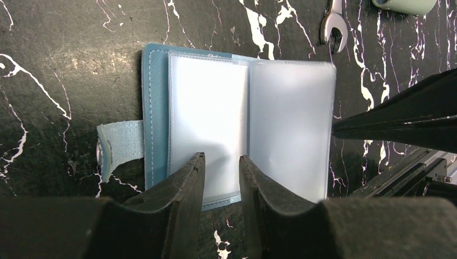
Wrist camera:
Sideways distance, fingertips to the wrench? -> Something like 0.103 meters to the right.
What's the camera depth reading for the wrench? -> I'd estimate 0.213 meters.
